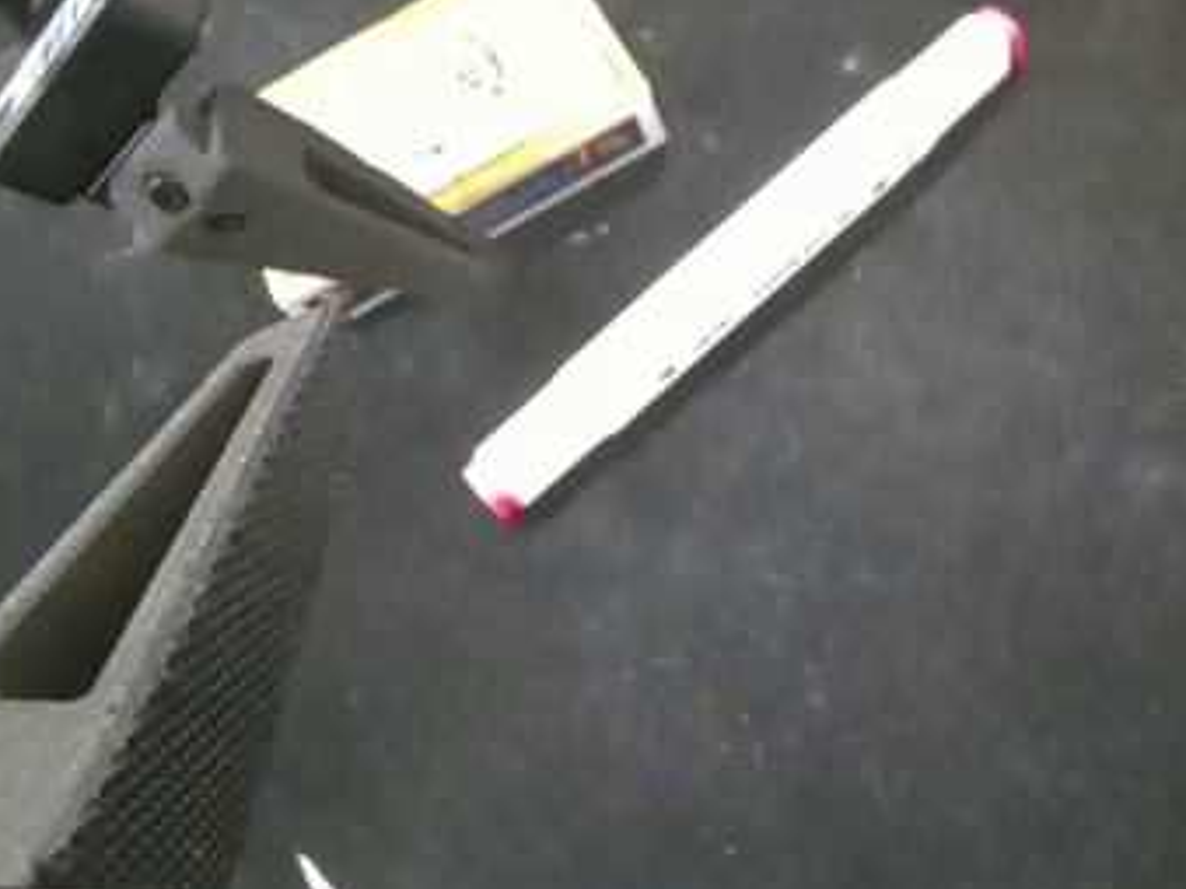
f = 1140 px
The span of the marker from edge to edge is 1.7 centimetres.
